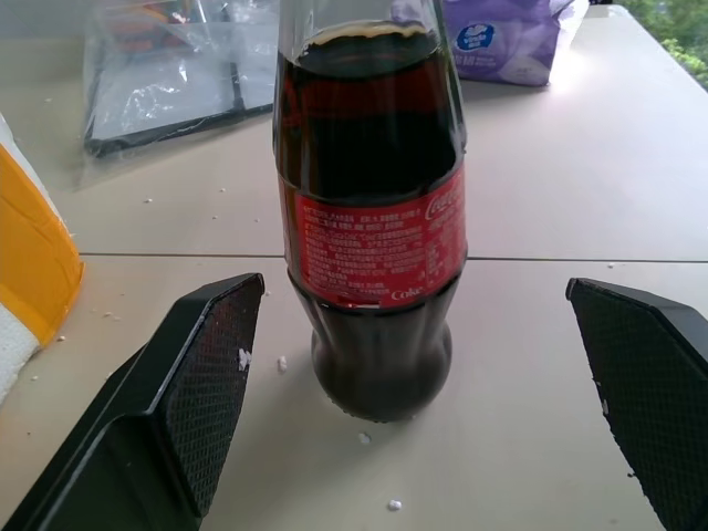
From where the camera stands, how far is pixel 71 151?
0.338 meters

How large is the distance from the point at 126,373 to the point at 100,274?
20.4 cm

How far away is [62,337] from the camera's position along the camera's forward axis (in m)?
0.211

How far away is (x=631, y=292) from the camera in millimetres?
83

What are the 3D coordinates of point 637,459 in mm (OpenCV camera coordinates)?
(49, 33, 73)

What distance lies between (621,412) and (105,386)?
86 millimetres

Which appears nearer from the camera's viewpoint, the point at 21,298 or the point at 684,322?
the point at 684,322

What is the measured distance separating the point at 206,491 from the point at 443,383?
119 mm

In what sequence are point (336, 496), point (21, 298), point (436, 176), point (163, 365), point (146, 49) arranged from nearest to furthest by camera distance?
1. point (163, 365)
2. point (436, 176)
3. point (336, 496)
4. point (21, 298)
5. point (146, 49)

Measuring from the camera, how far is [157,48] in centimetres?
39.4

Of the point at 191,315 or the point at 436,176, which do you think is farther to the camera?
the point at 436,176

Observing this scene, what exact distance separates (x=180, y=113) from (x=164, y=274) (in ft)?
0.551

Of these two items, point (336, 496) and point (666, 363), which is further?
point (336, 496)

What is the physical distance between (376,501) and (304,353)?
0.214 feet

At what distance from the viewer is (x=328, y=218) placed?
102 mm

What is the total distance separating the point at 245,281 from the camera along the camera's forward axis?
0.091 m

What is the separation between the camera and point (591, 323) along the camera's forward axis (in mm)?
92

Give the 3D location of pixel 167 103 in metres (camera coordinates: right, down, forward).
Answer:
(-0.143, -0.128, 0.342)

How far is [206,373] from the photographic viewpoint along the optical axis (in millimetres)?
70

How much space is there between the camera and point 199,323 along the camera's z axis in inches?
2.78

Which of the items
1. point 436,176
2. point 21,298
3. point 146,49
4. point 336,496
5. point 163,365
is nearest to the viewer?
point 163,365

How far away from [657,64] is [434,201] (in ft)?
1.284

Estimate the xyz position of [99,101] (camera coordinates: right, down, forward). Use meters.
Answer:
(-0.200, -0.132, 0.345)
